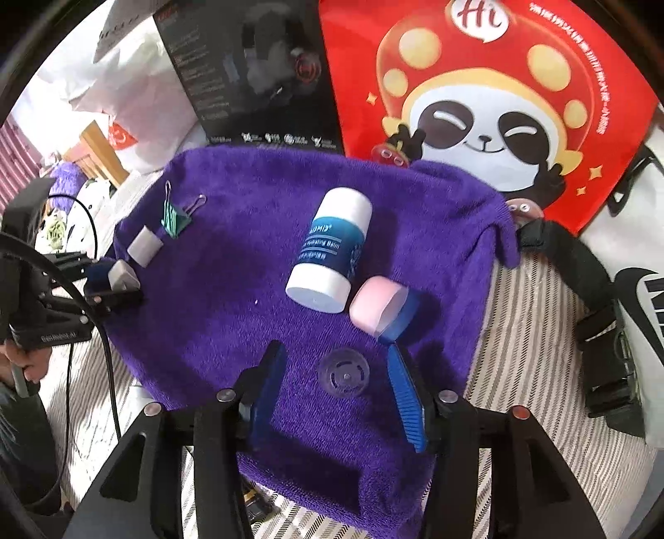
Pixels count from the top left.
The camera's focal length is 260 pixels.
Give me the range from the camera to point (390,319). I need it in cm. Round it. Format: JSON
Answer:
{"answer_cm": 13}
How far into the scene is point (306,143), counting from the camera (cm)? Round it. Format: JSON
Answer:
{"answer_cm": 24}
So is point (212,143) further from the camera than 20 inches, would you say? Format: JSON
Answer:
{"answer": false}
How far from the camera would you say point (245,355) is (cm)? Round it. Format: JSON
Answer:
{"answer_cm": 16}
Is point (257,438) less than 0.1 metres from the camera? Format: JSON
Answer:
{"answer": true}
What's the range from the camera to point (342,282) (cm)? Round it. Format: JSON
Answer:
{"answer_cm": 14}
